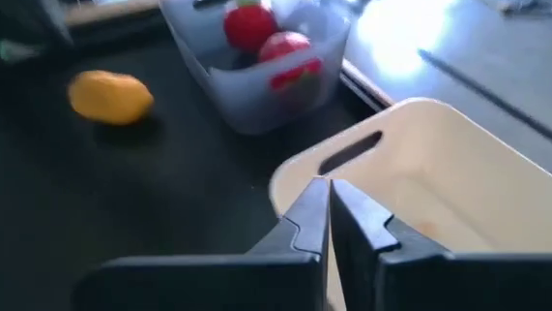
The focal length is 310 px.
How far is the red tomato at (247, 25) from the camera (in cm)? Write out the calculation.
Physical span ≈ 5.9 cm
Edges: (232, 46), (263, 6)
Span in pixels = √((263 − 232)² + (46 − 6)²) = 51 px
Depth = focal length × physical span ÷ span in pixels = 310 × 5.9 ÷ 51 = 35.9 cm
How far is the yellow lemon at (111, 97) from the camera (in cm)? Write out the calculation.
Physical span ≈ 7.6 cm
Edges: (69, 91), (151, 104)
Span in pixels = √((151 − 69)² + (104 − 91)²) = 83 px
Depth = focal length × physical span ÷ span in pixels = 310 × 7.6 ÷ 83 = 28.4 cm
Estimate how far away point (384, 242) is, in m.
0.06
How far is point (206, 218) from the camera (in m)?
0.25
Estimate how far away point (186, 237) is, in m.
0.24
